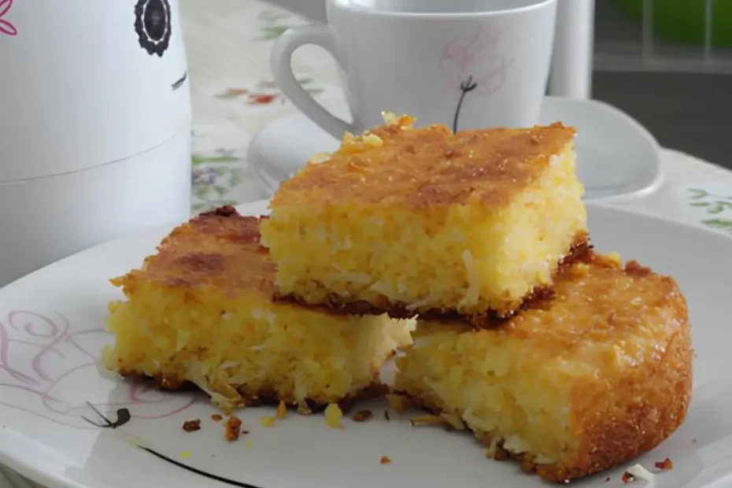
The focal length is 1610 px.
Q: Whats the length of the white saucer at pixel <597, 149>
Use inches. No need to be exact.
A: 6 in
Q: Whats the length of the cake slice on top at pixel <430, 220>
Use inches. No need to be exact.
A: 3 in
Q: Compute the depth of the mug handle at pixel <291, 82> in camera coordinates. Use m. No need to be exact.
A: 0.57 m
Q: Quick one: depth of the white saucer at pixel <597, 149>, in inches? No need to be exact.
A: 23 in
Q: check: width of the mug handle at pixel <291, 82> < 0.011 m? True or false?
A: false
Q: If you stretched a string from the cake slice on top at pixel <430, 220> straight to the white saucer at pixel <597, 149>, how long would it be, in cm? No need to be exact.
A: 18 cm
